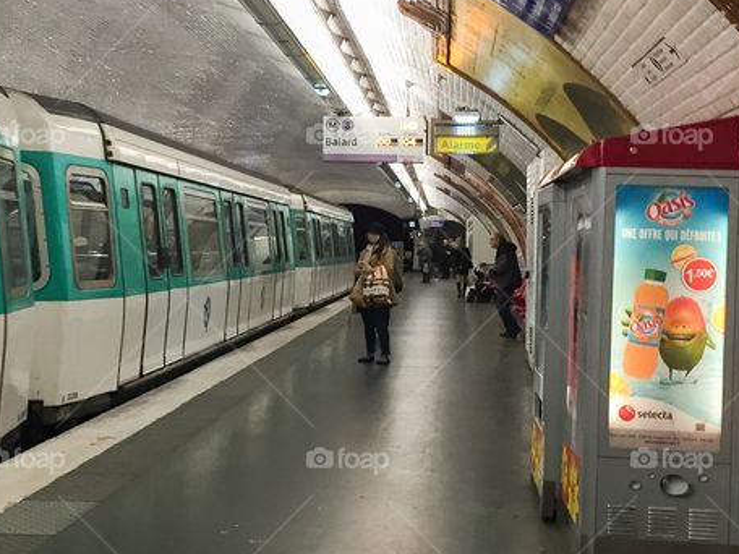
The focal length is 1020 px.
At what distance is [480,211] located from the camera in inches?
1464

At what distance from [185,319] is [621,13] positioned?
6.63 metres

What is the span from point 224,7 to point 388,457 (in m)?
5.72

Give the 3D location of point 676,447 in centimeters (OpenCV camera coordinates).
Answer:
(141, 78, 483)

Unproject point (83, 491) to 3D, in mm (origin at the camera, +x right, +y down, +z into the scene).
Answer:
(-1718, 1284, 6089)

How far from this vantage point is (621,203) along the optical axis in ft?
15.5

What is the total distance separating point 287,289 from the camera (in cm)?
1883

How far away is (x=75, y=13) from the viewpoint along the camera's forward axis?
10.8 m

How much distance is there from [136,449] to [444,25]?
5.12m

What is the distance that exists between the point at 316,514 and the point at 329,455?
1468mm

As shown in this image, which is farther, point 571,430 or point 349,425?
point 349,425

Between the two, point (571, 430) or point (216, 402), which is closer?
point (571, 430)

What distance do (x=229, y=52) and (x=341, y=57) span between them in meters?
1.56

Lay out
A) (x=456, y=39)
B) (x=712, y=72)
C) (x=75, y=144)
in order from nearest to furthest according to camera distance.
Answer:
(x=712, y=72) → (x=75, y=144) → (x=456, y=39)

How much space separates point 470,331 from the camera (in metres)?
17.9

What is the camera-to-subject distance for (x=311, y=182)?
36548 mm

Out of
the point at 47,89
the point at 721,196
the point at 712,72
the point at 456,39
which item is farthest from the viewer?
the point at 47,89

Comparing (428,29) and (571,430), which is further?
(428,29)

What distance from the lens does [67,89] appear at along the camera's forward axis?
43.9 feet

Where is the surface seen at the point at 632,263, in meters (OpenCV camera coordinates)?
(1.21, -0.07, 4.80)

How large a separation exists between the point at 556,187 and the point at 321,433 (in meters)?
3.11

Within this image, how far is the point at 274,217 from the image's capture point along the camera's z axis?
1729 cm

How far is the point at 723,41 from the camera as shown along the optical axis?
5.34 metres
